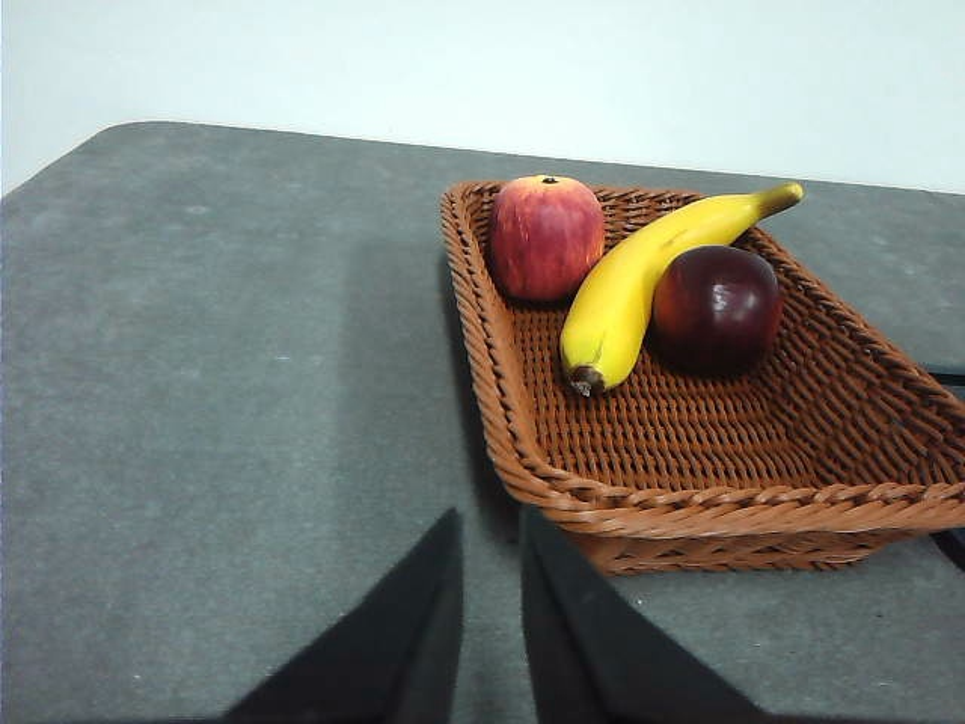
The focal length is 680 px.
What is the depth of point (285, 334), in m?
0.380
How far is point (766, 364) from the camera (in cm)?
36.5
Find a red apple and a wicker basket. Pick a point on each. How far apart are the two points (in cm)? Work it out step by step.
Red apple: pixel (548, 217), depth ≈ 37.8 cm
Wicker basket: pixel (808, 460), depth ≈ 32.1 cm
Offset in the image plane ≈ 17.2 cm
Depth offset = 37.8 - 32.1 = 5.7 cm
Distance = √(offset in the image plane² + depth offset²) = √(17.2² + 5.7²) = 18.1 cm
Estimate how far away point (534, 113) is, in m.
0.702
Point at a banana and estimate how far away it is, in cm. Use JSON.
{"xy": [605, 328], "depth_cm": 33.0}
